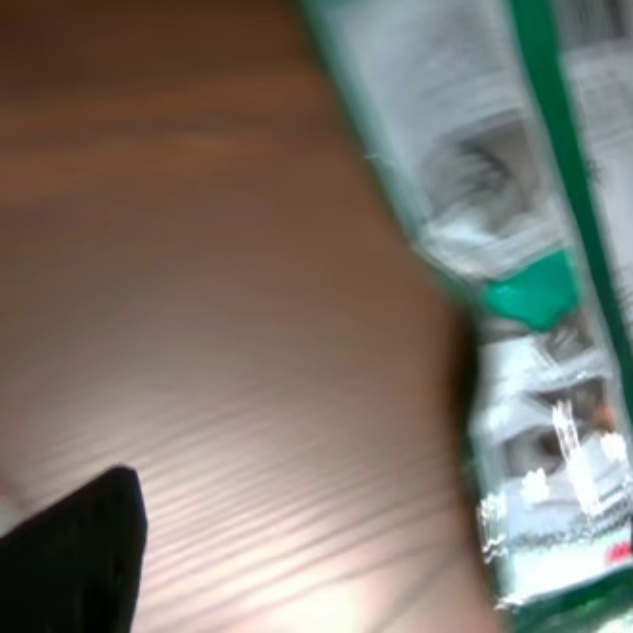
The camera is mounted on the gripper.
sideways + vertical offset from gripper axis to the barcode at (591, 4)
The in-plane displacement from the gripper axis to the barcode at (591, 4) amounts to 0.072 m to the right and 0.066 m up.
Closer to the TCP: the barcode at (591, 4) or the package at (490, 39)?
The package is nearer.
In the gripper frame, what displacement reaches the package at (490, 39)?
You'd move 0.032 m to the right, 0.056 m up and 0.160 m forward.
